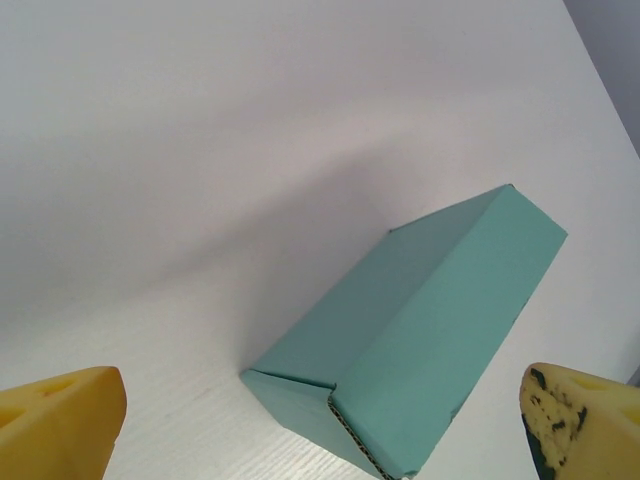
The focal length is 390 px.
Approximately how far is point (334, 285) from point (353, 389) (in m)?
0.128

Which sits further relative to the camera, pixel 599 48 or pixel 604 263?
pixel 599 48

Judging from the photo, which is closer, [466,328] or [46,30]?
[466,328]

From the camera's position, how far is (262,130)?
261 millimetres

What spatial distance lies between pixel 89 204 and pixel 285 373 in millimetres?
134

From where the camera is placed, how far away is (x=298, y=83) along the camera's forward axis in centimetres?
28.3

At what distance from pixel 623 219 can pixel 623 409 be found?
479 millimetres

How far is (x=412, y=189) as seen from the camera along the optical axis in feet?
1.012

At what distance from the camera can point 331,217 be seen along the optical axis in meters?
0.269

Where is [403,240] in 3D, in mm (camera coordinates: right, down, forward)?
(53, 0, 237)

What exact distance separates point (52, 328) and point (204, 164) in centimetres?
11.8

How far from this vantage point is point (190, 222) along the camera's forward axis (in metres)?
0.226

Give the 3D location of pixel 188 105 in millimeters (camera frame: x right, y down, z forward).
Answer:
(-79, -83, 241)

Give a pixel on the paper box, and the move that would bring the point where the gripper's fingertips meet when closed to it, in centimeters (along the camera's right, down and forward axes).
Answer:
(420, 329), offset (3.8, -0.1, 5.6)

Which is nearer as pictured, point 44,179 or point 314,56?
point 44,179

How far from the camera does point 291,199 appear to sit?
259 millimetres

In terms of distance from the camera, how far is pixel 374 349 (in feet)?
0.458

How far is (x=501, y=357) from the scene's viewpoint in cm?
31.0
